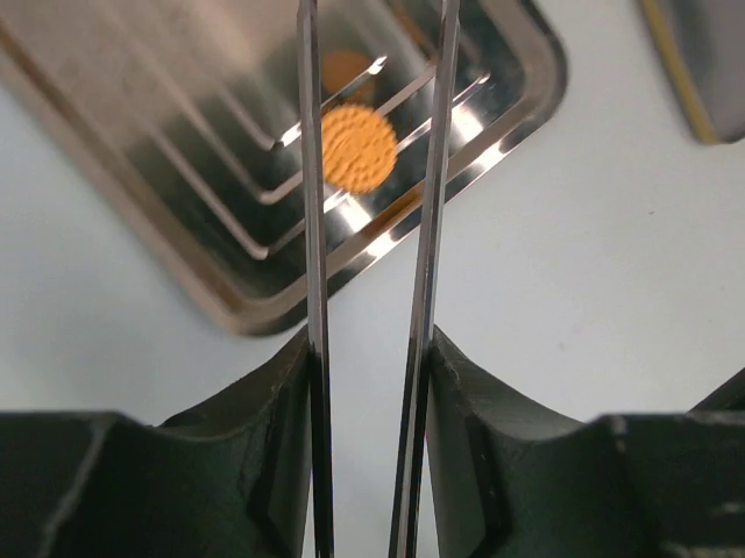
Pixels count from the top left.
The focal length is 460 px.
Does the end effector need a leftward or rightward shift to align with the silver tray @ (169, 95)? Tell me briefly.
Left, as far as I can tell.

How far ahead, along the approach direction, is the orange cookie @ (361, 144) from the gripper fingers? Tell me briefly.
Around 139 mm to go.

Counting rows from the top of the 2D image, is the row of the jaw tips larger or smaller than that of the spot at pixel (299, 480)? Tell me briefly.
The row number is smaller for the jaw tips.

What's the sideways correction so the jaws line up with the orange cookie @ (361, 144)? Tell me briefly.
Around 6 mm to the left.

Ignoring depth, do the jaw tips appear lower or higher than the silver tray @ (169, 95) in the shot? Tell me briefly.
The jaw tips are lower in the shot.

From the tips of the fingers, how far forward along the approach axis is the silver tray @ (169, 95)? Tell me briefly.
158 mm more.

